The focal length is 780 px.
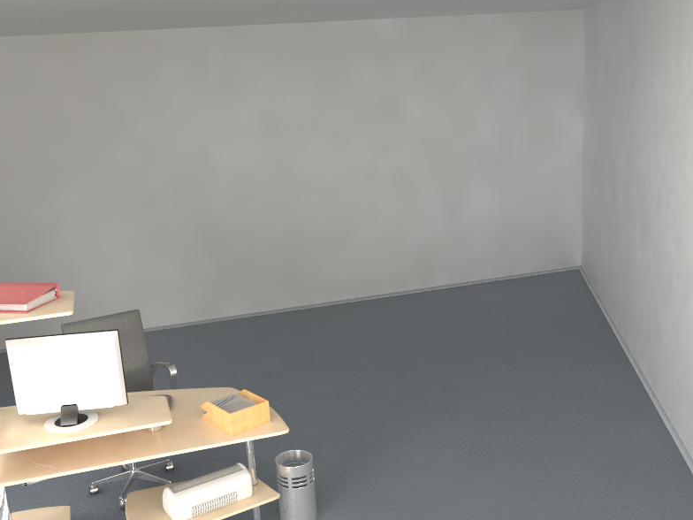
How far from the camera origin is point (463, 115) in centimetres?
876

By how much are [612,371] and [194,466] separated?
11.0ft

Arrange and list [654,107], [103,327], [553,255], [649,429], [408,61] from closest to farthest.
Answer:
[103,327], [649,429], [654,107], [408,61], [553,255]

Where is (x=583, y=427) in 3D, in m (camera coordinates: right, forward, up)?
(1.60, 5.32, -1.13)

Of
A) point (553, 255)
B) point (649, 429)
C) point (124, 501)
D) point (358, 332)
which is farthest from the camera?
point (553, 255)

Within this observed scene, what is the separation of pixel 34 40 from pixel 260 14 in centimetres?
220

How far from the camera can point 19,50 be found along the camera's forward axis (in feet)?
23.8

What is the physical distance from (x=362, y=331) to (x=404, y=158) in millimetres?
2102

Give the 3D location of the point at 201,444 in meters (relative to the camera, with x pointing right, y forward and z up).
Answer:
(-0.70, 3.71, -0.88)

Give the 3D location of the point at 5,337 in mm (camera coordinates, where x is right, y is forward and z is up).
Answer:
(-3386, 7682, -768)

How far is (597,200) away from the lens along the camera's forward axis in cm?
826

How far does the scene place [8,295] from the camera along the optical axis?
3.53 metres

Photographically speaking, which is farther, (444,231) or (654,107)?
(444,231)

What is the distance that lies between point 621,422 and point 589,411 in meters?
0.26

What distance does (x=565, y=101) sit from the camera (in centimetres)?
912

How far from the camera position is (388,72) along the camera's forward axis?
27.6 feet

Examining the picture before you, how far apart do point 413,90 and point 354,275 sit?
2.10 meters

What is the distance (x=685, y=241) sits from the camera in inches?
190

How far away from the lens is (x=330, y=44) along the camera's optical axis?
26.7 feet

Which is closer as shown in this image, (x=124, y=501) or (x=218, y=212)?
(x=124, y=501)

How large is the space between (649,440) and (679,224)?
140cm

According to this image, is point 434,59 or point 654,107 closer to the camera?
point 654,107

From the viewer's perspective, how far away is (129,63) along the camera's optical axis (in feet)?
24.8
